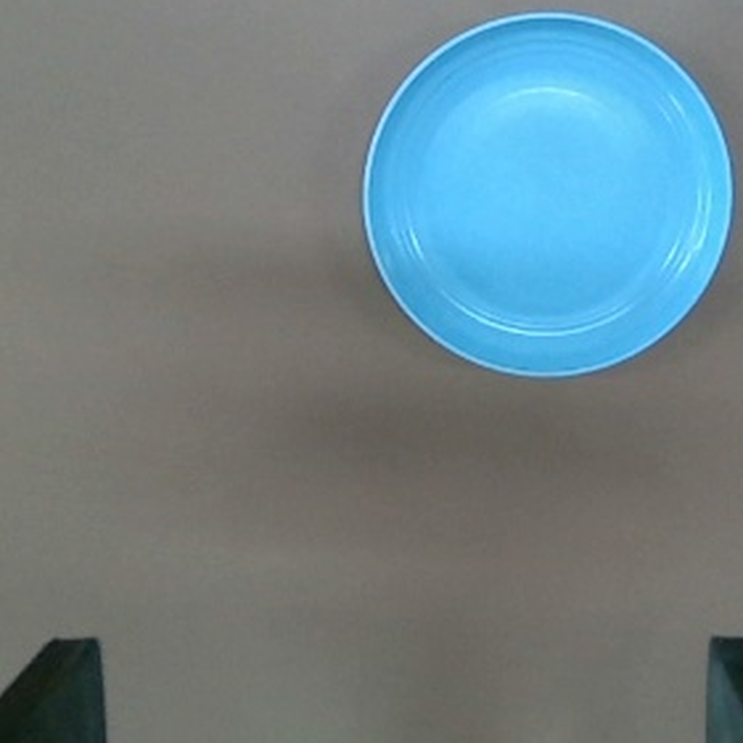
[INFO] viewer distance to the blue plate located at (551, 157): 22 inches.
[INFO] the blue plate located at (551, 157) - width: 8 inches.
